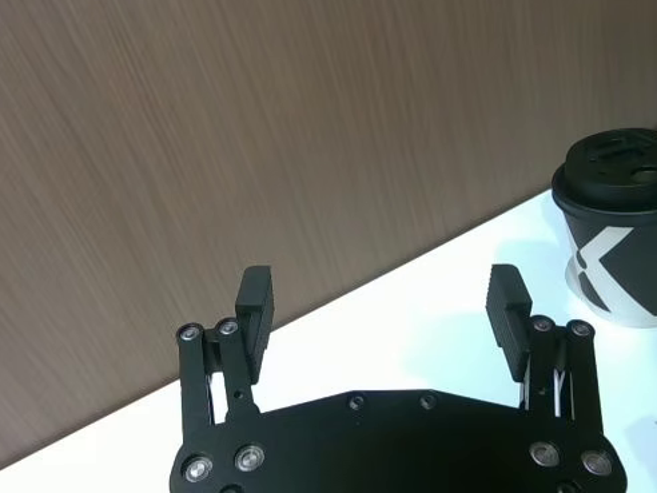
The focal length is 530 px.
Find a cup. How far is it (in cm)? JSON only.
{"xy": [640, 259], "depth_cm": 30.1}
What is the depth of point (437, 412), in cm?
11.9
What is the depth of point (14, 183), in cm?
32.2
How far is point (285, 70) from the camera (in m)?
0.371
